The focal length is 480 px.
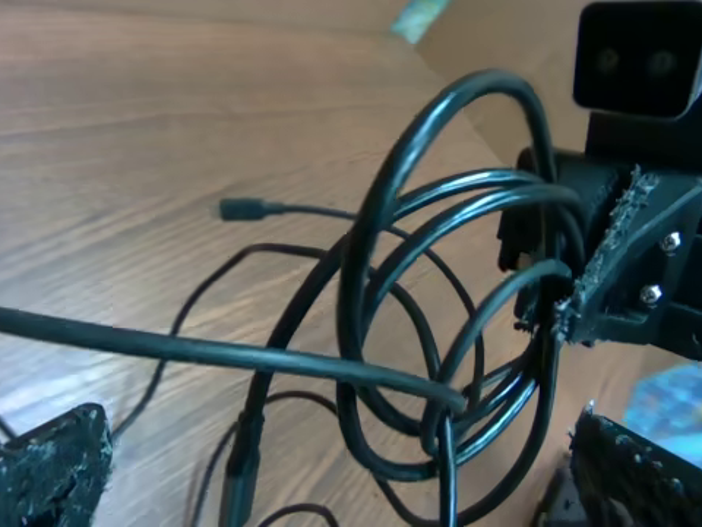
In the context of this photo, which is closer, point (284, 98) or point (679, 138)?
point (679, 138)

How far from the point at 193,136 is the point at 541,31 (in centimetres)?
66.8

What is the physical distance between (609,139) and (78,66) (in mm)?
504

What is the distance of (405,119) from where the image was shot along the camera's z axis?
82.2 cm

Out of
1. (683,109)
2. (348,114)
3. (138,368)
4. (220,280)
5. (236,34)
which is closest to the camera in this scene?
(683,109)

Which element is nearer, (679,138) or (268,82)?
(679,138)

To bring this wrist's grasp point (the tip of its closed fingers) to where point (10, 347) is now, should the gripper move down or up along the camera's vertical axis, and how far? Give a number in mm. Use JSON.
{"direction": "down", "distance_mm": 25}

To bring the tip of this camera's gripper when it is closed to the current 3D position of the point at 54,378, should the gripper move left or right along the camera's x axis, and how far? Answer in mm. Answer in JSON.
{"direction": "left", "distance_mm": 208}

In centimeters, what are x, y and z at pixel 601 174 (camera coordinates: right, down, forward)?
(9.3, -3.3, 17.6)

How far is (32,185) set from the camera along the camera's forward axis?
0.393 m

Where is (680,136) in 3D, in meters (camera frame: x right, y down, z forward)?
(0.125, -0.048, 0.179)

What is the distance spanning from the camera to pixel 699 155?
0.179 metres

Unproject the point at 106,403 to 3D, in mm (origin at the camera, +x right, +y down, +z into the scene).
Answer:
(-178, 102, 343)

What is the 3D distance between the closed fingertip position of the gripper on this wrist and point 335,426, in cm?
36.6

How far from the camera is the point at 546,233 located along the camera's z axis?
5.42 inches

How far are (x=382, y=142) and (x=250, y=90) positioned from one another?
0.220 meters

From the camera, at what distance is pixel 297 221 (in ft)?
1.804

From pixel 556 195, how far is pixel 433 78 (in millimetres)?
939

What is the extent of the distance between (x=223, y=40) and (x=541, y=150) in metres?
0.629

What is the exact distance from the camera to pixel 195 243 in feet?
1.494

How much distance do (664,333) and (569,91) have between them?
2.579ft

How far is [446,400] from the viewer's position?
4.41 inches

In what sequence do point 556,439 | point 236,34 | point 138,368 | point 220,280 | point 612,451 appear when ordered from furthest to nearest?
point 236,34, point 556,439, point 220,280, point 138,368, point 612,451

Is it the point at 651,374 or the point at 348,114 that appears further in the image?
the point at 651,374

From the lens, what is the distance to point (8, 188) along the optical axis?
38.0 cm

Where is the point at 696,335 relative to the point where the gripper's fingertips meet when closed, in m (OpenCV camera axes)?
(0.134, -0.006, 0.086)

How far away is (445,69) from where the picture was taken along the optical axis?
98.3 centimetres
